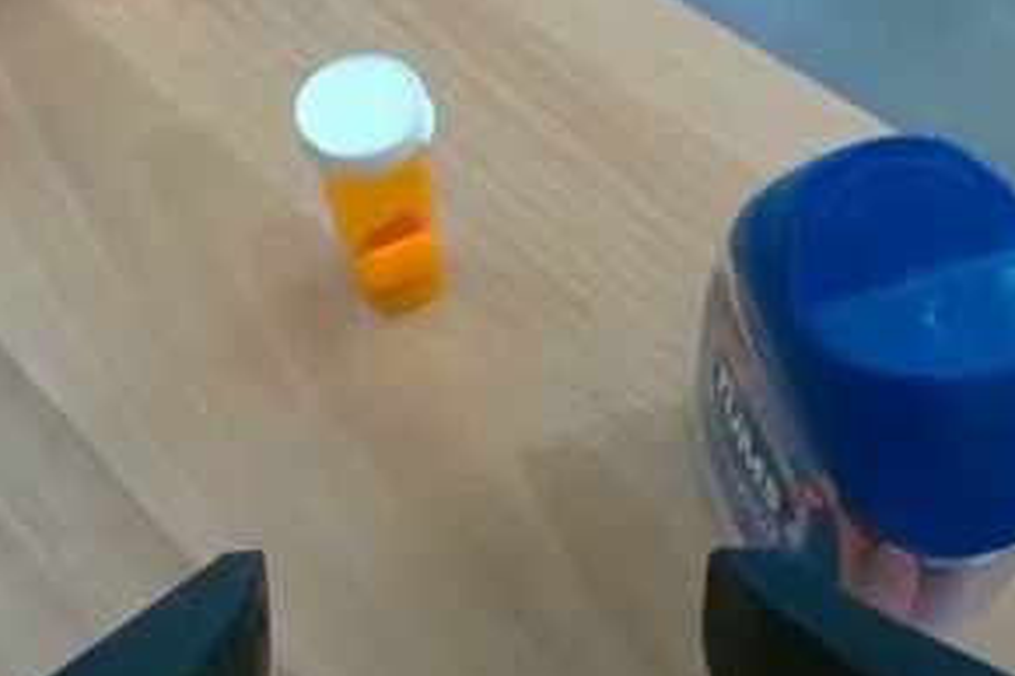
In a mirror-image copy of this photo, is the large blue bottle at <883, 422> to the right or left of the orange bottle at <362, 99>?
left
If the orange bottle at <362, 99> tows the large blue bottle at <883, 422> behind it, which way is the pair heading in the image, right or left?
left
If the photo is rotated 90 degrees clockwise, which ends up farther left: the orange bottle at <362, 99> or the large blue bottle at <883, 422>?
the large blue bottle
